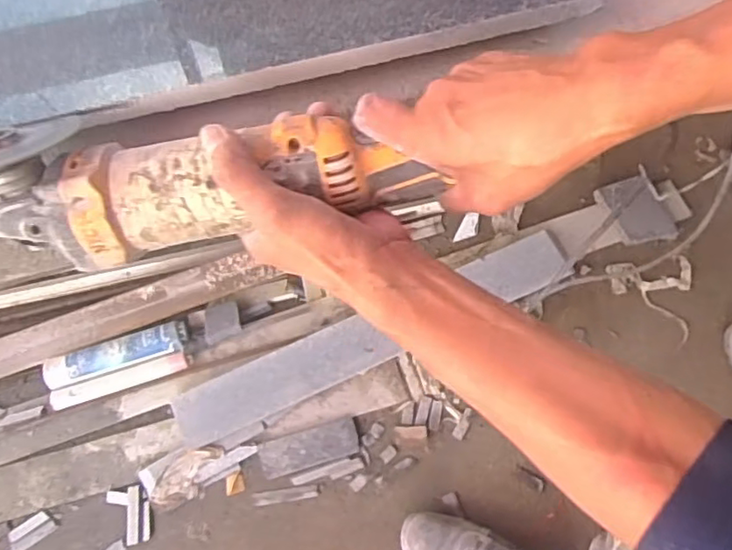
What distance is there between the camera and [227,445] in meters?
1.082

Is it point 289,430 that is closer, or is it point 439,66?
point 439,66

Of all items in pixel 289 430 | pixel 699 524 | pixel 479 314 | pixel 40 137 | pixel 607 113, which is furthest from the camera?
pixel 289 430

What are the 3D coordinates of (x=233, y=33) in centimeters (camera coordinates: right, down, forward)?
(-9.3, -17.0, 42.7)

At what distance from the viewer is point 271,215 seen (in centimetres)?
34.2

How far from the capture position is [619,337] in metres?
1.176

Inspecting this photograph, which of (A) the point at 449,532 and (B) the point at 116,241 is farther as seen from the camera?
(A) the point at 449,532

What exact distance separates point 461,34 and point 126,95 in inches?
9.29

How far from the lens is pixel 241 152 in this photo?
34.8 cm

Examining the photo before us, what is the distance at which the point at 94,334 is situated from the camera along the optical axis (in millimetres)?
1150

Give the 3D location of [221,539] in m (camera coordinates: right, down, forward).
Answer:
(-0.249, 0.455, 1.044)

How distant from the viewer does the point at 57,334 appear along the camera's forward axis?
115.6 centimetres

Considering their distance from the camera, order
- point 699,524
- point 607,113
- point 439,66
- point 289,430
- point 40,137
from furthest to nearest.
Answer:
point 289,430, point 439,66, point 40,137, point 607,113, point 699,524

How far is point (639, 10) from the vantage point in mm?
491

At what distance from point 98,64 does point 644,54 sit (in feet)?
1.135

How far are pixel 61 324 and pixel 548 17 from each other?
104.8 centimetres

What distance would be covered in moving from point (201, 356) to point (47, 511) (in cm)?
36.9

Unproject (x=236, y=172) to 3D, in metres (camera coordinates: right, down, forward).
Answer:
(-0.073, -0.058, 0.343)

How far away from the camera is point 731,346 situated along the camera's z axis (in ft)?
3.709

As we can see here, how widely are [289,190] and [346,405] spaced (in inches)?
32.46

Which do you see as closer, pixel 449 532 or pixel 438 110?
pixel 438 110

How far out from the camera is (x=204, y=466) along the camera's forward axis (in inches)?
42.02

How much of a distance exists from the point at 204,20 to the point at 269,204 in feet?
0.588
